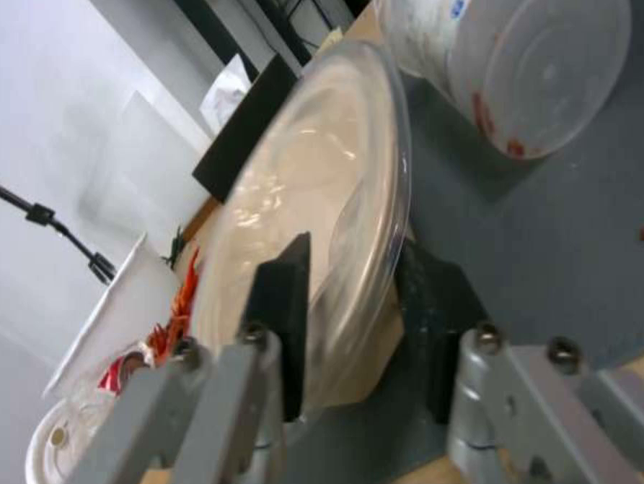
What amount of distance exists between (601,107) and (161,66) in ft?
2.649

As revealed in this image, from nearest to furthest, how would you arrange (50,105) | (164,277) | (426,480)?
(426,480) < (164,277) < (50,105)

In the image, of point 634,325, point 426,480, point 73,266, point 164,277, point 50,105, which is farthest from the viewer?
point 73,266

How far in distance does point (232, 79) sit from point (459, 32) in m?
0.588

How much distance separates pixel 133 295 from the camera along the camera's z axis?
0.508 m

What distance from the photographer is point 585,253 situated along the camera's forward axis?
0.427 ft

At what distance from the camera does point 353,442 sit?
0.560 ft

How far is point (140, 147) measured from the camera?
756mm

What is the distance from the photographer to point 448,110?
24.8 cm

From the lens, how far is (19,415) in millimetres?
1044

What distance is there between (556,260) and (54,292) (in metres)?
1.219

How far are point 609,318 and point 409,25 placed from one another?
0.149 m

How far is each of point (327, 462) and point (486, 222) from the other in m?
0.122

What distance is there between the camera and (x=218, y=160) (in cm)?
67.1

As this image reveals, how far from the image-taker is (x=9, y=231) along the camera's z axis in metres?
0.900

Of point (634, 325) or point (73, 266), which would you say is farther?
point (73, 266)

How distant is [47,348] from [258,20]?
1049mm

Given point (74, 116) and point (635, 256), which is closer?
point (635, 256)

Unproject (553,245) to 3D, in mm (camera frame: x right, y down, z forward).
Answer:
(95, 1, 141)

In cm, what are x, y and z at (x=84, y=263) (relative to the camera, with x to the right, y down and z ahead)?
(-64.9, 4.3, 94.0)

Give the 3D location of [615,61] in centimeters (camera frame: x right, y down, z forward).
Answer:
(12.2, -5.6, 14.3)

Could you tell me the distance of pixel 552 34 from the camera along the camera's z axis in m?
0.134

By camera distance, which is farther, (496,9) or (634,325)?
(496,9)
